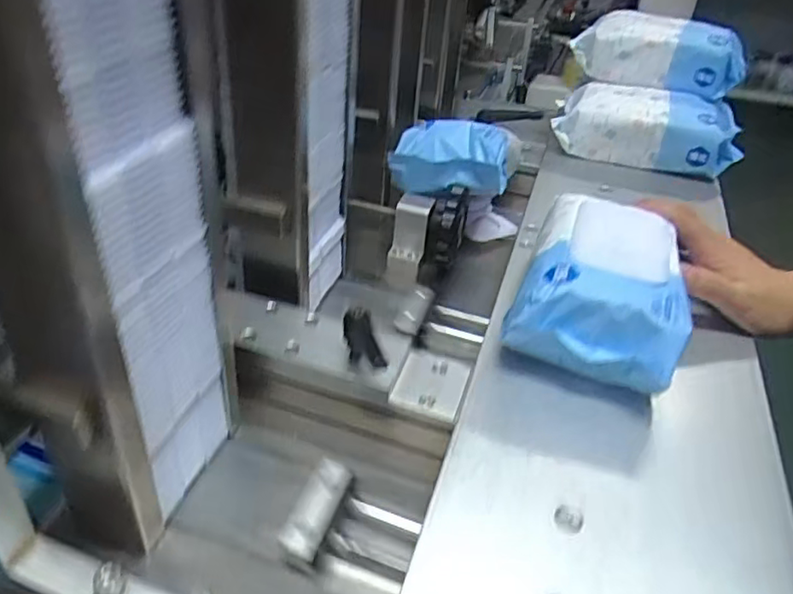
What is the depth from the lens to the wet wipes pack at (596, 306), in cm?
42.8
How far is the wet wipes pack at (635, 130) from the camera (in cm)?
70.4
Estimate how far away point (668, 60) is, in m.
0.717
